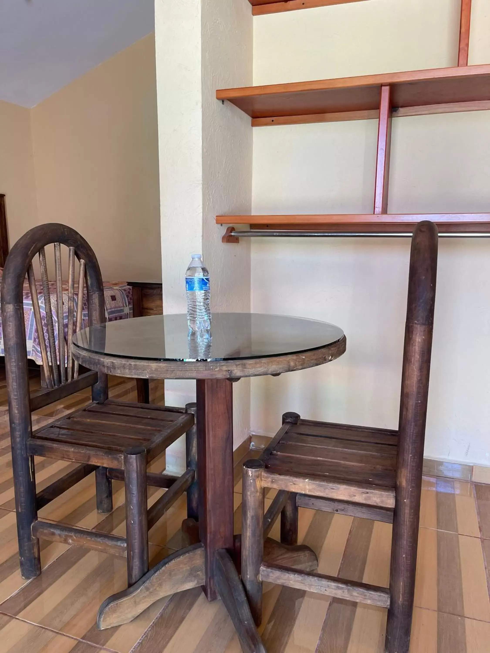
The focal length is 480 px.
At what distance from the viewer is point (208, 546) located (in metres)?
1.40

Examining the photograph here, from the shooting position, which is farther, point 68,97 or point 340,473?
point 68,97

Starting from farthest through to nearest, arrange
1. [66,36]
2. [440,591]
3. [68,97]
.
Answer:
[68,97] → [66,36] → [440,591]

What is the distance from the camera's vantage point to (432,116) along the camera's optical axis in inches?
80.3

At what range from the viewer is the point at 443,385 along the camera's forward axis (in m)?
2.18

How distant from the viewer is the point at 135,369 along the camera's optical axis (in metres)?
1.07

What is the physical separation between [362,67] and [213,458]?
5.92ft

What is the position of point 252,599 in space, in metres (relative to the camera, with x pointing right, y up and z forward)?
(0.02, -0.73, 1.28)

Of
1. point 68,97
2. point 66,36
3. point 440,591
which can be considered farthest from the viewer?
point 68,97

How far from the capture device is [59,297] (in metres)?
1.58

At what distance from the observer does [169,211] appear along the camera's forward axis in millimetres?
1959

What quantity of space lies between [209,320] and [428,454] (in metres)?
1.35

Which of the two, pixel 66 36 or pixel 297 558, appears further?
pixel 66 36

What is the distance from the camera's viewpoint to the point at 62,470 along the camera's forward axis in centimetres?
230

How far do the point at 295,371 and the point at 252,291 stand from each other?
0.47 meters

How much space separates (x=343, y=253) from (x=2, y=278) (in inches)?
58.4

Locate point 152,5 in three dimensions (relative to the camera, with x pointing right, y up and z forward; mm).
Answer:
(-757, 2634, 3951)

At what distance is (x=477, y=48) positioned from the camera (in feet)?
6.40

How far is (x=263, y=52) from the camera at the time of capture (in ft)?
7.47

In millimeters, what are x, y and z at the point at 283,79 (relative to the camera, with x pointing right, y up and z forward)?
(182, 1157, 2250)

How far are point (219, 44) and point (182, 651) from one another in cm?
209

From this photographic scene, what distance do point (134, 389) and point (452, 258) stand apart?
2.38 metres

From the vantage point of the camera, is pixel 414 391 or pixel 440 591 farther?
pixel 440 591
